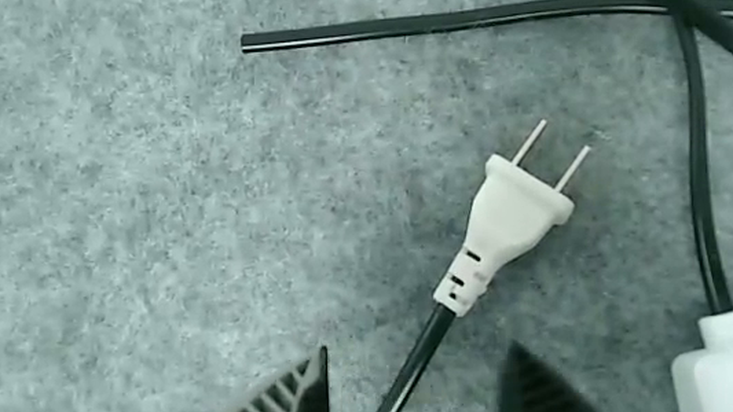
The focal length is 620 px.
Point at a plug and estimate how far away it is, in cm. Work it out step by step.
Location: (515, 210)
Opposite edges: (472, 206), (543, 235)
Apparent size = √((543 - 472)² + (235 - 206)²) = 77 px
Actual size ≈ 1.9 cm
Distance = focal length × actual size / apparent size = 620 × 1.9 / 77 = 15.3 cm
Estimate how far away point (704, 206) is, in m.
0.157
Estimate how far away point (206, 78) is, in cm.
18.1
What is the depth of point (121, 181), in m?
0.183
